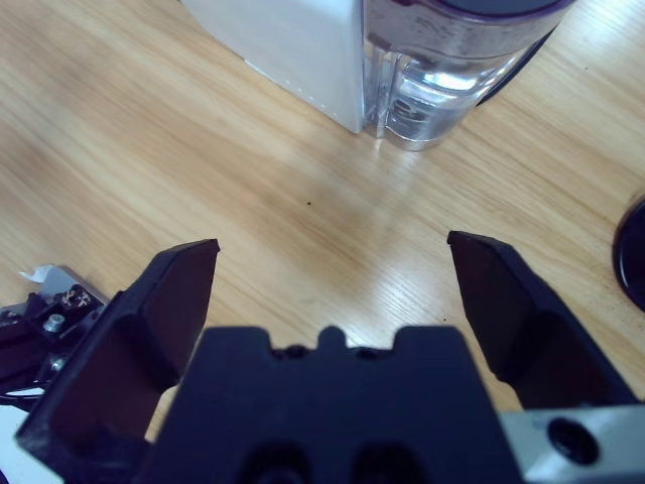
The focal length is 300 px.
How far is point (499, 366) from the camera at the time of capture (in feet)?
0.28

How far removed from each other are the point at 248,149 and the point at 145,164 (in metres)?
0.10

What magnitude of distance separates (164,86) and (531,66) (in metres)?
0.33

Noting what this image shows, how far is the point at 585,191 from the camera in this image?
248 millimetres

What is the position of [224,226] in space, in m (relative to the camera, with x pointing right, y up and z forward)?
(-0.102, 0.029, 0.285)

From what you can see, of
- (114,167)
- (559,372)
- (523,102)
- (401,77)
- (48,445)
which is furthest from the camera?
(114,167)

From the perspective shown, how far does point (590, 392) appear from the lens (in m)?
0.06

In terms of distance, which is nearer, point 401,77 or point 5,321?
point 401,77

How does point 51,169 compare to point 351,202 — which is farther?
point 51,169

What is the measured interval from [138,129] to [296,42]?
203mm

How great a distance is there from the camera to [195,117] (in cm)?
28.2

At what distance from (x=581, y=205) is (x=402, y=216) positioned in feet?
0.48

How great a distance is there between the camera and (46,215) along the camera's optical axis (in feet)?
1.00

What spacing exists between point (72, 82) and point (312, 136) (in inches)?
10.11

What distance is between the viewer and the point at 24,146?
0.30 meters

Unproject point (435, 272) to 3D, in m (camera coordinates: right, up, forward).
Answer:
(0.093, -0.014, 0.265)

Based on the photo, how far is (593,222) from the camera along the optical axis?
24.8cm

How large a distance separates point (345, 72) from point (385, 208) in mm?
123

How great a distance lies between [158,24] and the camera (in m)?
0.28

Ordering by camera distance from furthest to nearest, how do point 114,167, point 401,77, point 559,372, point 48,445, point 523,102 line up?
point 114,167, point 523,102, point 401,77, point 559,372, point 48,445

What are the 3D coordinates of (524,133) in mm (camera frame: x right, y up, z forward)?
(163, 104, 251)

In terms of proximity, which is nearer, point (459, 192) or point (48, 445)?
point (48, 445)

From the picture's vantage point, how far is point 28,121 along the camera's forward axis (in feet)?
0.99
